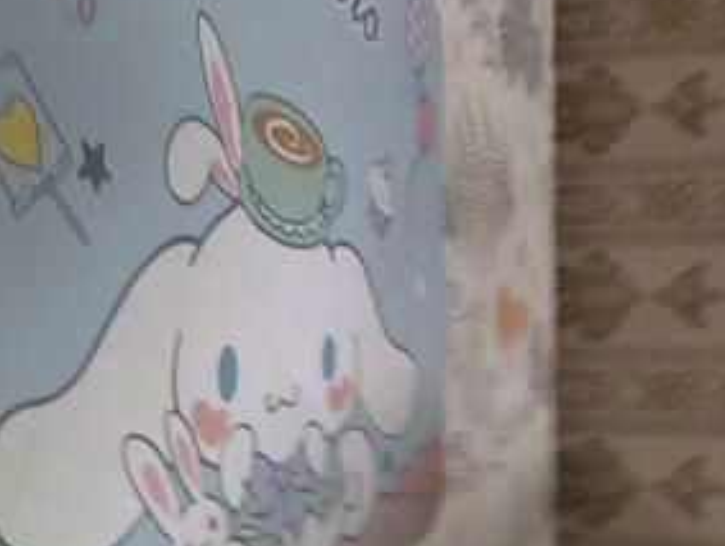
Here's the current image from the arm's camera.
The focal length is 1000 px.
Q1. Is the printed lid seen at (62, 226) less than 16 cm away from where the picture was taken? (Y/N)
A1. Y

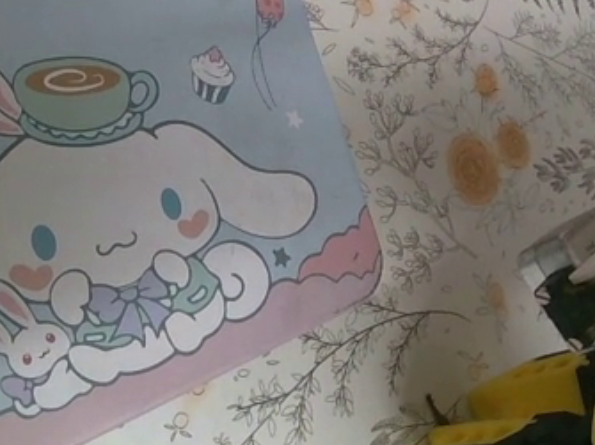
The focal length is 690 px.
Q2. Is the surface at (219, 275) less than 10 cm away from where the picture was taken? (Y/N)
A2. N

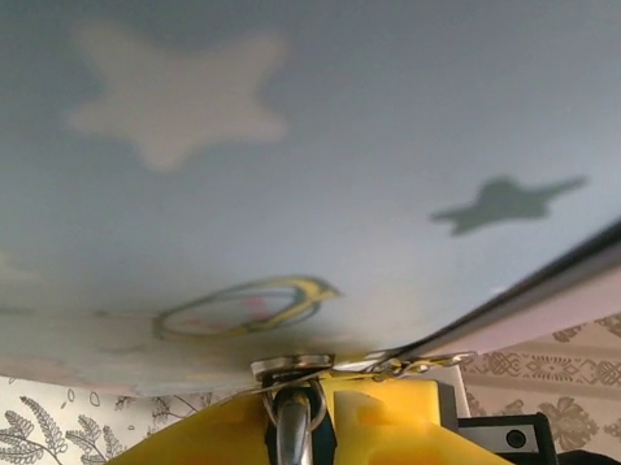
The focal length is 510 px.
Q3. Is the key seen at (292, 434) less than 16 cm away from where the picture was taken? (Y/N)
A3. Y

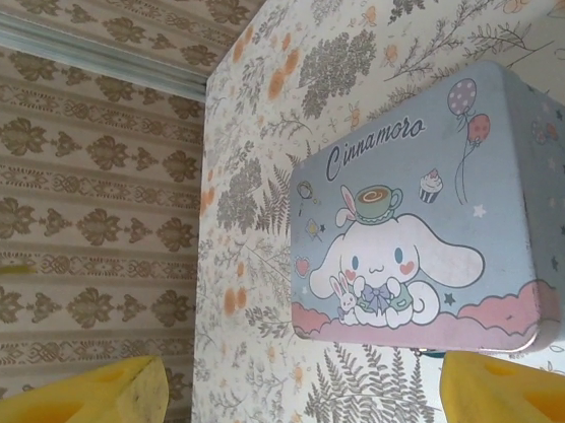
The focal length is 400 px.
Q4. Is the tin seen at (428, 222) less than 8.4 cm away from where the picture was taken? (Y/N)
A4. N

